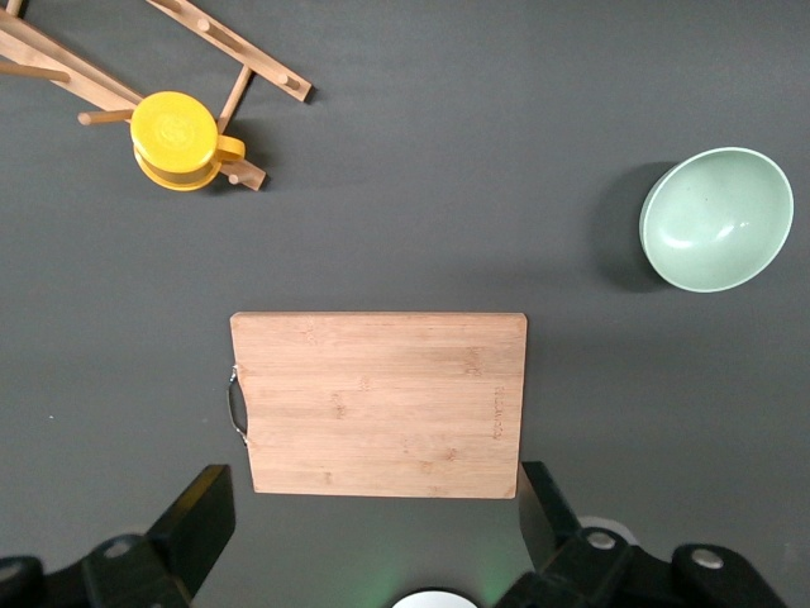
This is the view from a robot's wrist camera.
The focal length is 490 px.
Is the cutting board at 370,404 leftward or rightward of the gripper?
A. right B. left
B. left
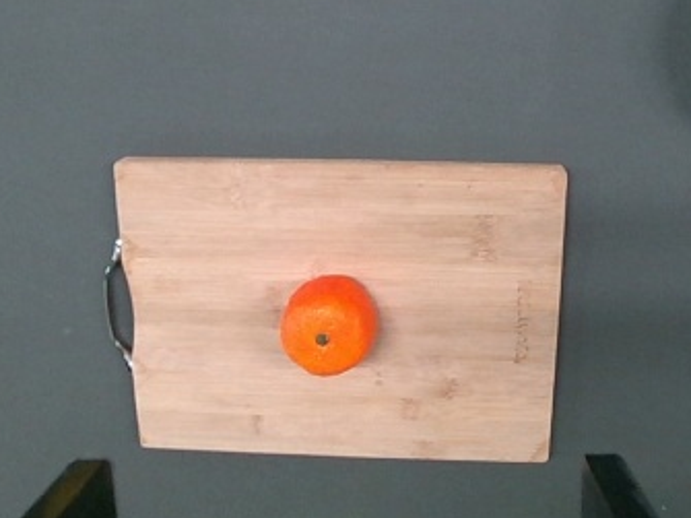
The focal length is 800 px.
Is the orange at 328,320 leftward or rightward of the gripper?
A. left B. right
A. left
